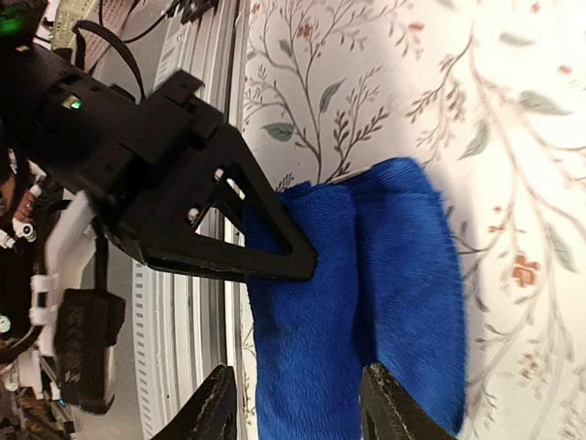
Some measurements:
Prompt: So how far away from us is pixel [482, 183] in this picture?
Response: About 5.5in from the camera.

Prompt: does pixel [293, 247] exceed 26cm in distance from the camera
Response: no

